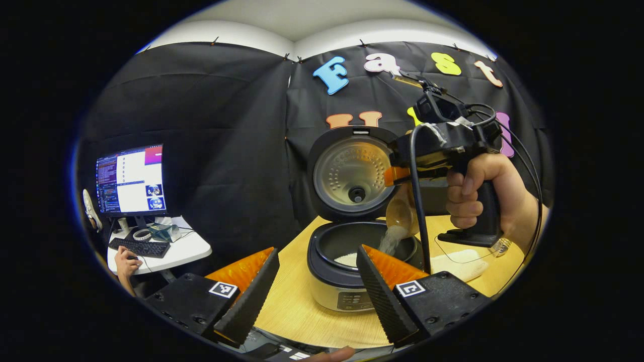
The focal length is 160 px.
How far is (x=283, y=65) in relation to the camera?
2.817 feet

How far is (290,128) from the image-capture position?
36.35 inches

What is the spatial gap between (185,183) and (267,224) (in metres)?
0.552

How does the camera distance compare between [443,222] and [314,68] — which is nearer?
[443,222]

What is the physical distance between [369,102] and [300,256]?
0.881 metres

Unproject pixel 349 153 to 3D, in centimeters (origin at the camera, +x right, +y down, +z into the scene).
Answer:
(6.0, -6.8, 32.5)

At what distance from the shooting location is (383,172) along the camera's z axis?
343mm

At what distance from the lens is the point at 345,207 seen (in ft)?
1.247

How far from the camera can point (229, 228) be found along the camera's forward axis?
0.732m

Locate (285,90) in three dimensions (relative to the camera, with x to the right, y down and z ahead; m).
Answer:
(-0.244, -0.723, 0.914)

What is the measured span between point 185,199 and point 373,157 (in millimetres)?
814

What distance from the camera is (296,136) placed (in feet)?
2.989

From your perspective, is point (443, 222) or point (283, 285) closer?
point (283, 285)

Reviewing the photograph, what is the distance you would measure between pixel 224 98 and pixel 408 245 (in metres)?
1.017

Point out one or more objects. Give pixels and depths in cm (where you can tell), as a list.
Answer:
- rice cooker (347, 281): 18.4 cm
- glass (500, 245)
- wooden spoon (402, 216)
- monitor (132, 178)

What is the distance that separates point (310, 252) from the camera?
26.2 centimetres

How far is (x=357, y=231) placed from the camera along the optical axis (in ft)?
1.191

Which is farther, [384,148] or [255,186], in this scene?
[255,186]
